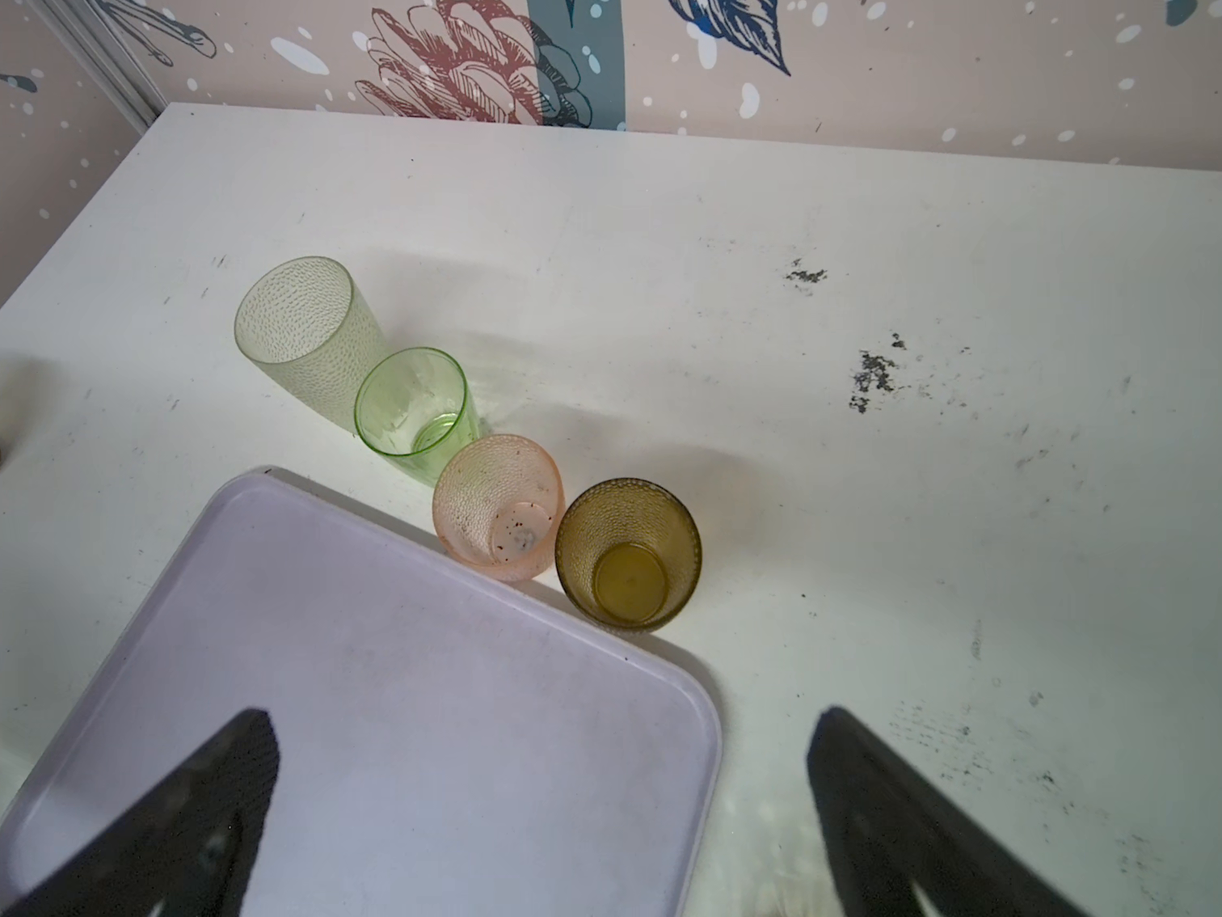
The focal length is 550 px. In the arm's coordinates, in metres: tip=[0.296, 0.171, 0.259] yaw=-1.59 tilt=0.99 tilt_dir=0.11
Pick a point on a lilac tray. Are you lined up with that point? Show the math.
Lilac tray: pixel (499, 750)
Going straight down, the gripper lands at: (621, 746)
Gap right in the image ≈ -0.070 m
Gap up in the image ≈ 0.000 m
Image right, in the arm's axes = (cos(yaw), sin(yaw)) = (cos(-1.59), sin(-1.59)) = (-0.019, -1.000)
Image up, in the arm's axes = (-sin(yaw), cos(yaw)) = (1.000, -0.019)
Move = gap right × image right + gap up × image up = -0.070 × (-0.019, -1.000) + 0.000 × (1.000, -0.019) = (0.001, 0.070) m
New position = tip + move = (0.296, 0.171) + (0.001, 0.070) = (0.297, 0.241) m
Length of the move = √(0.001² + 0.070²) = 0.070 m
Lined up (within 0.02 m)? 0.070 ≥ 0.02, so no
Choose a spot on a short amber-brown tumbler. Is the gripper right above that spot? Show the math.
Short amber-brown tumbler: pixel (629, 541)
Going straight down, the gripper lands at: (621, 746)
Gap right in the image ≈ 0.013 m
Gap up in the image ≈ 0.108 m
Image right, in the arm's axes = (cos(yaw), sin(yaw)) = (cos(-1.59), sin(-1.59)) = (-0.019, -1.000)
Image up, in the arm's axes = (-sin(yaw), cos(yaw)) = (1.000, -0.019)
Move = gap right × image right + gap up × image up = 0.013 × (-0.019, -1.000) + 0.108 × (1.000, -0.019) = (0.108, -0.015) m
New position = tip + move = (0.296, 0.171) + (0.108, -0.015) = (0.404, 0.156) m
Length of the move = √(0.108² + (-0.015)²) = 0.109 m
Lined up (within 0.02 m)? 0.109 ≥ 0.02, so no
